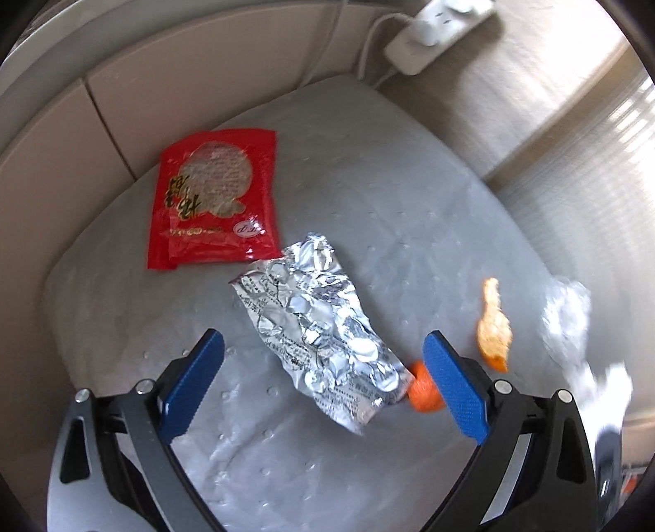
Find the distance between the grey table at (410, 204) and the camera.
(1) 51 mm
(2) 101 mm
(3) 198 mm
3
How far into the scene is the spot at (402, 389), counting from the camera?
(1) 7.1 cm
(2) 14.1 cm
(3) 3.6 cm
2
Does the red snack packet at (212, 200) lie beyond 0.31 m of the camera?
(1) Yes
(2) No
2
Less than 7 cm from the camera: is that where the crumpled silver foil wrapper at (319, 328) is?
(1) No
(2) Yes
1
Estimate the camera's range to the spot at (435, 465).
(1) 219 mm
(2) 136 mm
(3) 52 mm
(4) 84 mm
2
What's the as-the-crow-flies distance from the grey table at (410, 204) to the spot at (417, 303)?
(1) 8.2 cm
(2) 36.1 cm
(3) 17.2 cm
1
